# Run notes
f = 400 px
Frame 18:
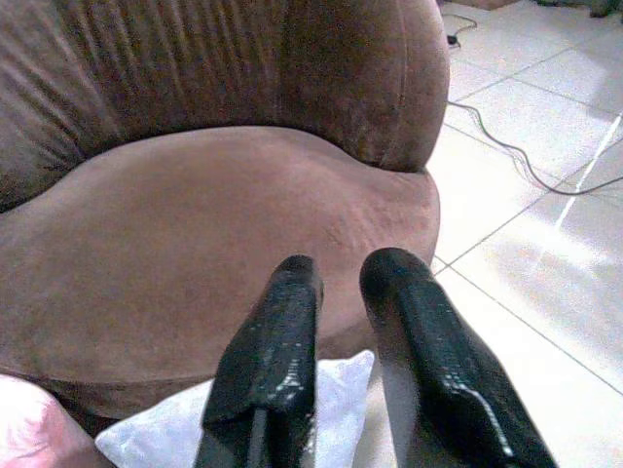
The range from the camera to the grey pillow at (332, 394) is 41.6 cm.
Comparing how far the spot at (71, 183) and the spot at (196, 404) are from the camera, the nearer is the spot at (196, 404).
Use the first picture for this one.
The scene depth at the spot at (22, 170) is 62.9 cm.
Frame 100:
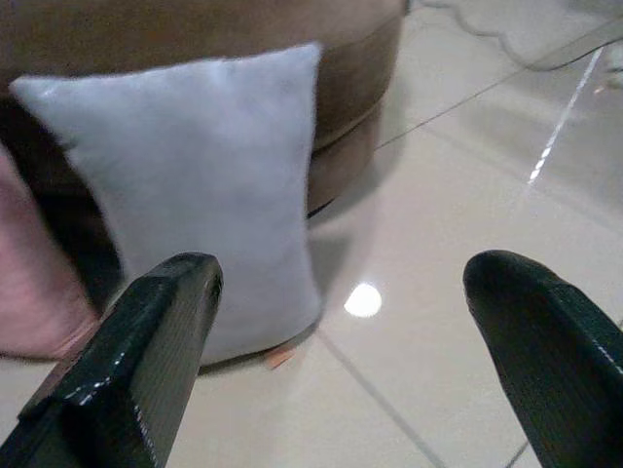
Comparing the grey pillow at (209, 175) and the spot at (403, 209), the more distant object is the spot at (403, 209).
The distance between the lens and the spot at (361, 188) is 84.0 cm.
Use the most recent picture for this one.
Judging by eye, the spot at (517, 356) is 8.3 cm from the camera.
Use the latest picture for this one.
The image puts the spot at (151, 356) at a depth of 6.4 cm.
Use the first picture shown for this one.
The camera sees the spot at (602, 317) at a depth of 90.7 cm.
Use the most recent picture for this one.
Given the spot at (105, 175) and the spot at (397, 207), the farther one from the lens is the spot at (397, 207).
